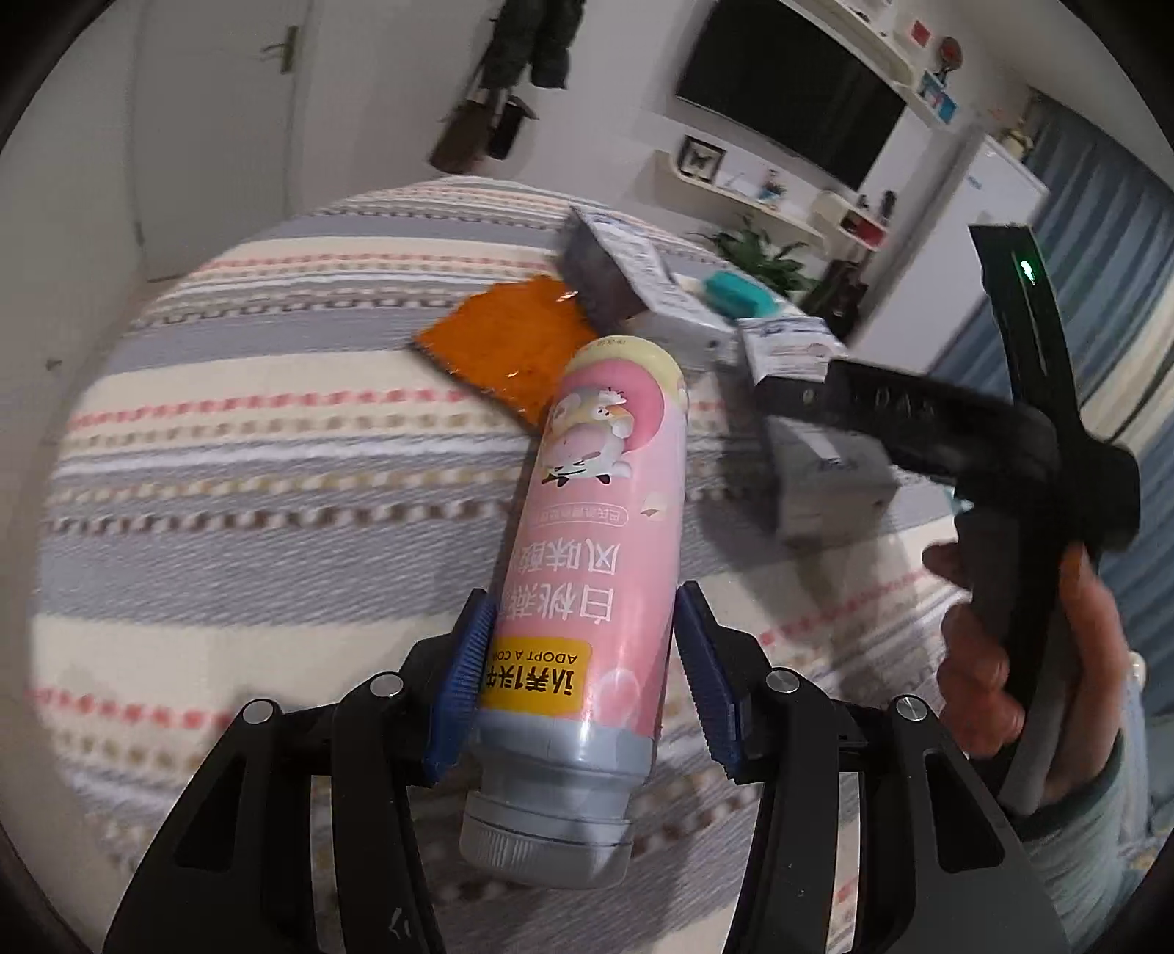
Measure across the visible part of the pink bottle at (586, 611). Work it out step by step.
Actual size: about 4.2 cm
Opposite edges: (499, 600), (671, 622)
Size in pixels = sqrt((671 - 499)^2 + (622 - 600)^2) = 173 px
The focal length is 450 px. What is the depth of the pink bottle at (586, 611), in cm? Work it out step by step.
Distance = focal length * actual size / size in pixels = 450 * 4.2 / 173 = 10.9 cm
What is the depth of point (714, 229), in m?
1.76
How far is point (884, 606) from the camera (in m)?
0.20
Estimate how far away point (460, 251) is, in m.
0.26
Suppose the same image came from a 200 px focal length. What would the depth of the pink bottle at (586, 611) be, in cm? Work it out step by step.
Distance = focal length * actual size / size in pixels = 200 * 4.2 / 173 = 4.9 cm
